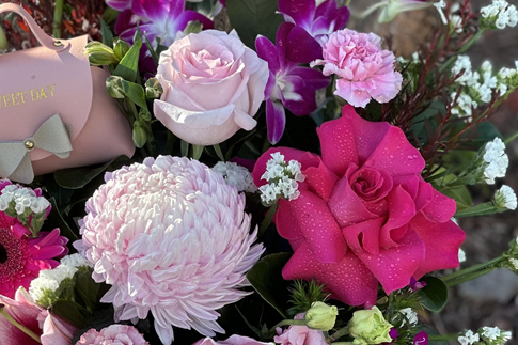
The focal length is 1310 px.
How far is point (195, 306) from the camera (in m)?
0.76
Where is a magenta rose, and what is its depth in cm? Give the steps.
Pixel: (364, 212)
Endpoints: (317, 130), (416, 278)
Apparent size = √((416 - 317)² + (278 - 130)²) = 178 px
Physical size ≈ 10.3 cm
Distance = focal length · physical size / apparent size = 1310 · 10.3 / 178 = 75.8 cm
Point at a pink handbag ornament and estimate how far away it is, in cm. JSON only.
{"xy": [29, 110], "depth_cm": 79.6}
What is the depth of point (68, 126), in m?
0.80
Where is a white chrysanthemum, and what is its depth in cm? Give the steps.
Pixel: (170, 244)
Endpoints: (112, 173), (219, 331)
Apparent size = √((219 - 112)² + (331 - 173)²) = 191 px
Physical size ≈ 10.8 cm
Distance = focal length · physical size / apparent size = 1310 · 10.8 / 191 = 74.1 cm
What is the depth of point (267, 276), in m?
0.79
